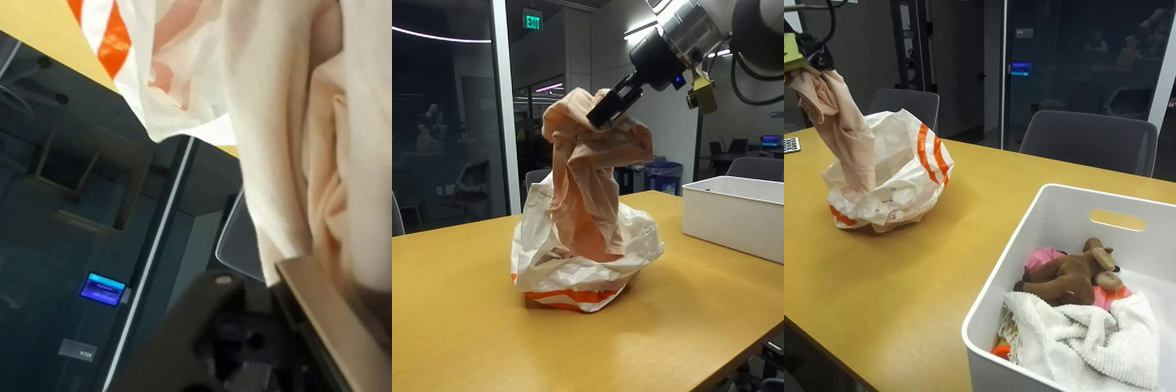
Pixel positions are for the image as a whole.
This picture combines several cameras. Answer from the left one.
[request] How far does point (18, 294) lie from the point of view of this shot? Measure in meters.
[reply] Approximately 4.198 meters.
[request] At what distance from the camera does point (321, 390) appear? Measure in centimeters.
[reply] Close to 9.1 centimeters.
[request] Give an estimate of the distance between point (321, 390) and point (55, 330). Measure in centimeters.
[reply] Straight line: 445.3 centimeters.
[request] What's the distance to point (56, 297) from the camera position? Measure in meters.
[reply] Close to 4.281 meters.
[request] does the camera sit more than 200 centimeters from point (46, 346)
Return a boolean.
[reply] true
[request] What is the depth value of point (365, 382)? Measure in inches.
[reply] 3.0 inches or so.
